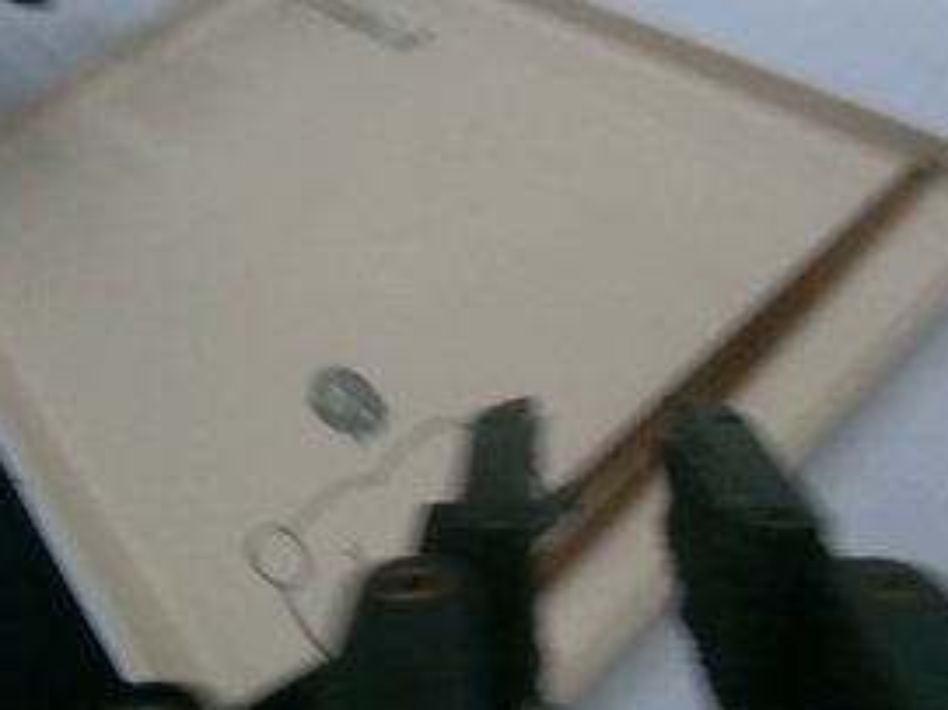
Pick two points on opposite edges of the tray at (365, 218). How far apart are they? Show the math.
True span ≈ 29.5 cm
Opposite edges: (1, 449), (814, 90)
Span in pixels = √((814 - 1)² + (449 - 90)²) = 889 px
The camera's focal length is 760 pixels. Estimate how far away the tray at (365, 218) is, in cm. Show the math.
Depth = focal length × true span / span in pixels = 760 × 29.5 / 889 = 25.2 cm
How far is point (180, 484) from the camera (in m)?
0.230
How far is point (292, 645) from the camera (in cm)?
19.6
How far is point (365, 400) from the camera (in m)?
0.232
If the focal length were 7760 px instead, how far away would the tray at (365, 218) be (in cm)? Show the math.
Depth = focal length × true span / span in pixels = 7760 × 29.5 / 889 = 257.5 cm
